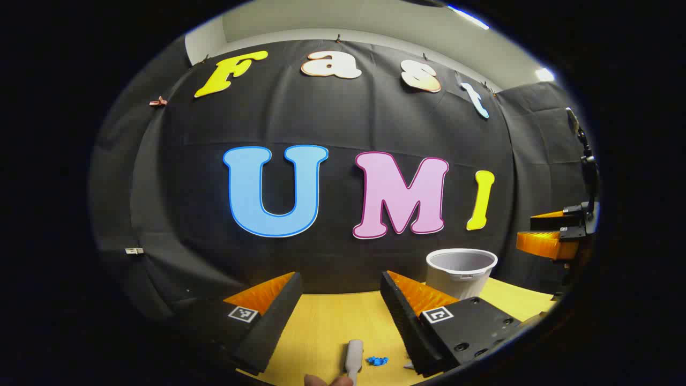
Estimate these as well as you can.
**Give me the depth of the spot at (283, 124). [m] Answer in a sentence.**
The camera sees the spot at (283, 124) at a depth of 0.472 m.

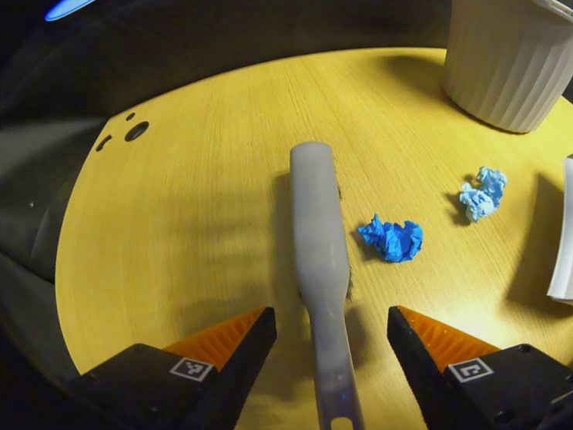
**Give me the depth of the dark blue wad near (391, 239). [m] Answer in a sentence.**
The camera sees the dark blue wad near (391, 239) at a depth of 0.173 m.

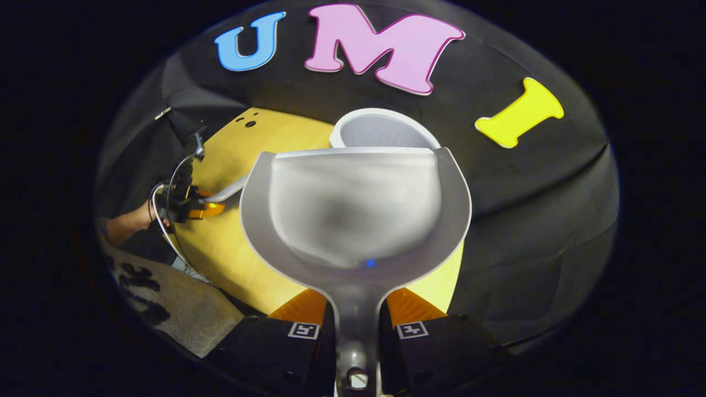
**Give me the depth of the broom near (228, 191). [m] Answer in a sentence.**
The camera sees the broom near (228, 191) at a depth of 0.339 m.

